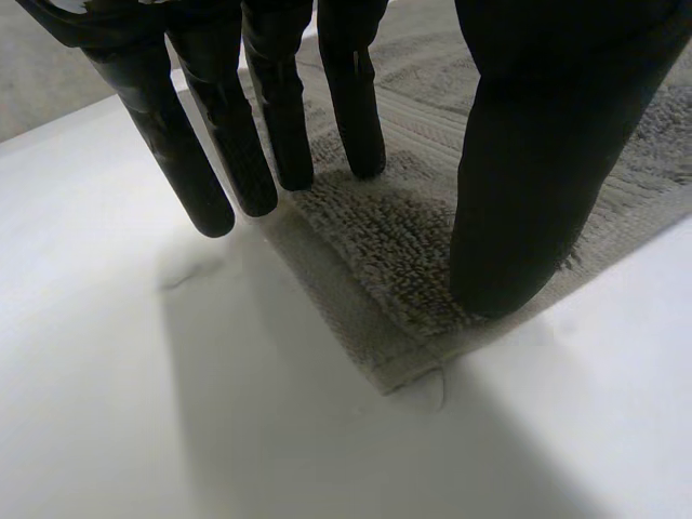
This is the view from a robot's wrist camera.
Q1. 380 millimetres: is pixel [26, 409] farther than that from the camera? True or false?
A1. False.

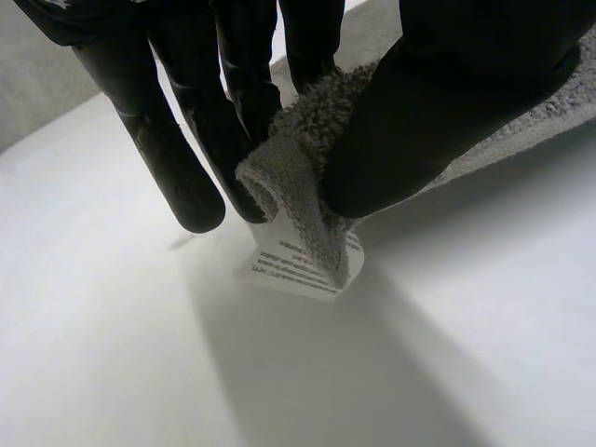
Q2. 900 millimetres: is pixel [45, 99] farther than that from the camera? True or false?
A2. False.

